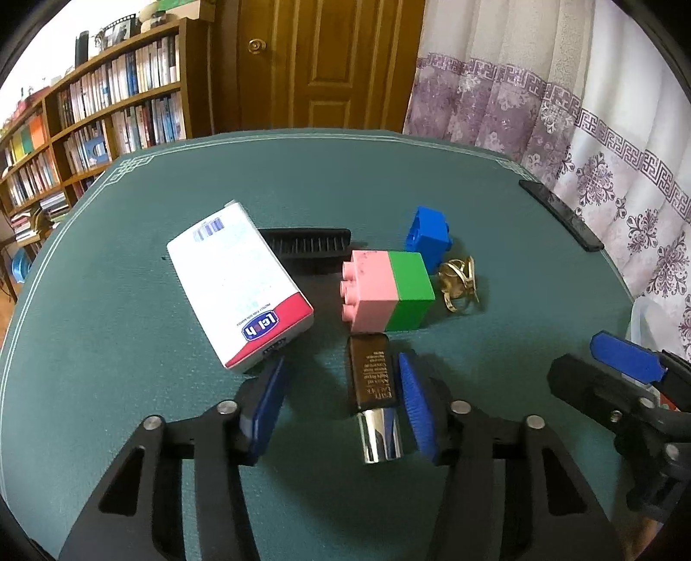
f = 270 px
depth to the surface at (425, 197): 250 millimeters
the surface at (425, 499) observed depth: 88 millimeters
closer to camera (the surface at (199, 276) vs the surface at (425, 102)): the surface at (199, 276)
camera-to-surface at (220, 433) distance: 63 millimeters
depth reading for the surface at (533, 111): 347 millimeters
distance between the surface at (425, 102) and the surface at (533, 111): 404 millimeters
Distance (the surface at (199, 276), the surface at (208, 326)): 25 millimeters
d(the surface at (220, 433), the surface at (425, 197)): 260 millimeters
